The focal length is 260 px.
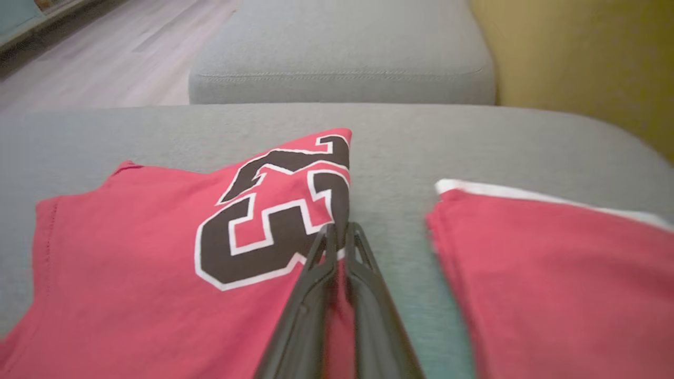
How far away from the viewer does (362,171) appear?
215 mm

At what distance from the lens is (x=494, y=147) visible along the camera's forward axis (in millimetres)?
235

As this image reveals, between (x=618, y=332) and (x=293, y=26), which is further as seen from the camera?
(x=293, y=26)

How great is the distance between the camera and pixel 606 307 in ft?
0.35

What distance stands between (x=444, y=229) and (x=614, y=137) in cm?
26.1

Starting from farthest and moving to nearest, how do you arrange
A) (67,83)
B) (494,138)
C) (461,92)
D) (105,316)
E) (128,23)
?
(128,23) → (67,83) → (461,92) → (494,138) → (105,316)

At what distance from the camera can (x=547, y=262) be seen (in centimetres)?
12.4

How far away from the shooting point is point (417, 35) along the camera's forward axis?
42.2cm

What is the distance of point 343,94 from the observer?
41.4 cm

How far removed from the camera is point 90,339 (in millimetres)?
118

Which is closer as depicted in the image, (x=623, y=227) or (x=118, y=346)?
(x=118, y=346)

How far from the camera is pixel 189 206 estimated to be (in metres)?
0.15

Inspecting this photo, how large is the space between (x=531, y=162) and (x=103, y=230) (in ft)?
1.05

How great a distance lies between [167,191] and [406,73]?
14.57 inches

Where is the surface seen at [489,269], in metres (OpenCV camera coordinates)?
(0.074, 0.029, 0.126)

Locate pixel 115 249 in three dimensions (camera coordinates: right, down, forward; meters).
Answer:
(-0.121, 0.021, 0.138)

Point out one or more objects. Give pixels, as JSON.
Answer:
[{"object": "folded red jersey", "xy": [131, 263]}]

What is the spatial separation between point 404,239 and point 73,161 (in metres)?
0.33
